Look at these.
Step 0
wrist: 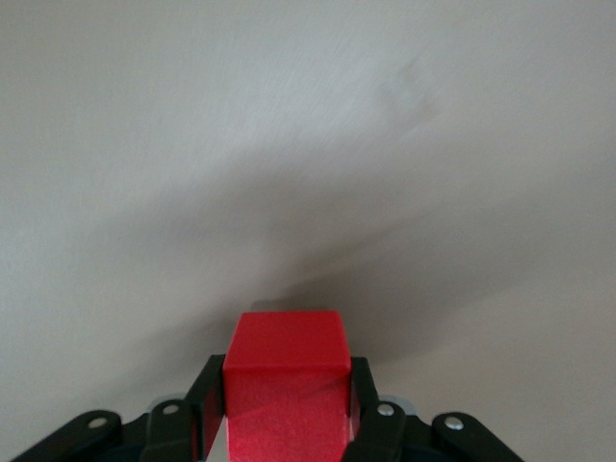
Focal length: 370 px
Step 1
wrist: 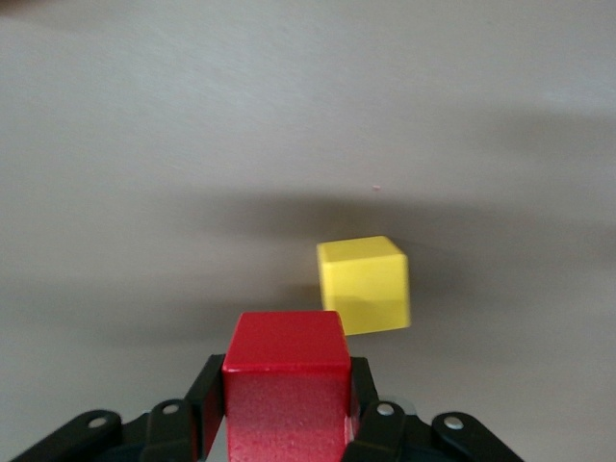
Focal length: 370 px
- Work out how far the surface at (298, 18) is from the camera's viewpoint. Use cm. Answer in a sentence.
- The surface at (298, 18) is at a depth of 22.4 cm.
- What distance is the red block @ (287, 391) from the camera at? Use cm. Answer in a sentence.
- Looking through the camera, the red block @ (287, 391) is about 14.4 cm away.
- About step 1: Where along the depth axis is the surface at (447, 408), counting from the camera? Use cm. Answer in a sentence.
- Along the camera's viewing axis, the surface at (447, 408) is 30.5 cm out.
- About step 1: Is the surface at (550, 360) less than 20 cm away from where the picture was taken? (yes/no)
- no
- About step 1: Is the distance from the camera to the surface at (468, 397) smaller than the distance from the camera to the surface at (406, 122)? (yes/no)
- no
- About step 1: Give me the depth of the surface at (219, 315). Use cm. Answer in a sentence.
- The camera is separated from the surface at (219, 315) by 27.2 cm.
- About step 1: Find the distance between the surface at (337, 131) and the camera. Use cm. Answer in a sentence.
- The z-distance from the camera to the surface at (337, 131) is 24.3 cm.
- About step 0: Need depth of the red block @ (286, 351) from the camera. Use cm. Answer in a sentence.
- Seen from the camera, the red block @ (286, 351) lies at a depth of 15.4 cm.
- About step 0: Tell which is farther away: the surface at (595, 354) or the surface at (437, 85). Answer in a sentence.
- Given the surface at (595, 354) and the surface at (437, 85), the farther one from the lens is the surface at (595, 354).
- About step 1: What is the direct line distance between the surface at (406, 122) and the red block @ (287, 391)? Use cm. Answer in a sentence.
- The estimated distance from the red block @ (287, 391) to the surface at (406, 122) is 18.2 cm.
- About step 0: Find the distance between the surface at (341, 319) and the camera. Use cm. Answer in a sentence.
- The range from the camera to the surface at (341, 319) is 18.2 cm.
